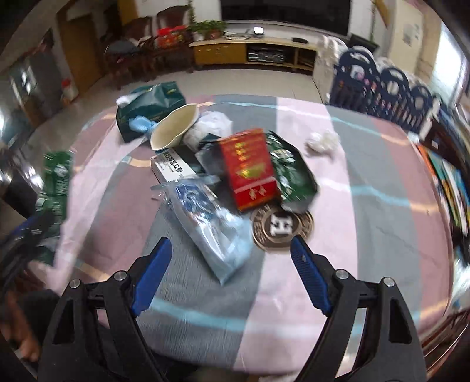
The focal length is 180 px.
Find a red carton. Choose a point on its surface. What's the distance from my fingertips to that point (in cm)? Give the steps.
Where the fingertips would meet: pixel (234, 240), depth ≈ 12.9 cm
Red carton: pixel (245, 153), depth ≈ 20.8 cm
Forward = object depth − fingertip depth = 20.8 − 12.9 = 7.9 cm
Right of the fingertips ≈ 1.4 cm
Down from the fingertips ≈ -8.0 cm
Total distance = √(forward² + right² + down²) = √(7.9² + 1.4² + (-8.0)²) = 11.3 cm
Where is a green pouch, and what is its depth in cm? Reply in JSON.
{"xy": [155, 101], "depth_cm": 32.2}
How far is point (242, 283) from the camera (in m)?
0.182
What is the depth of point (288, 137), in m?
0.319
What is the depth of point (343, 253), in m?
0.190
